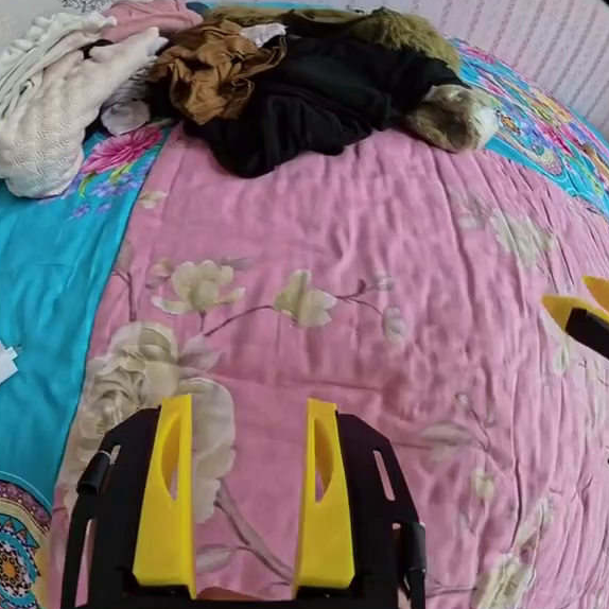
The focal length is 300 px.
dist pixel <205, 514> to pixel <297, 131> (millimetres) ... 374
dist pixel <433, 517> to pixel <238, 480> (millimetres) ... 155
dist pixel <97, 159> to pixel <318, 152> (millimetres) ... 302
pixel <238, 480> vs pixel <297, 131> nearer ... pixel <238, 480>
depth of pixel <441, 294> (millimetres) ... 283
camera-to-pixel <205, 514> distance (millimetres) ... 158
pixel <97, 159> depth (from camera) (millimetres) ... 349
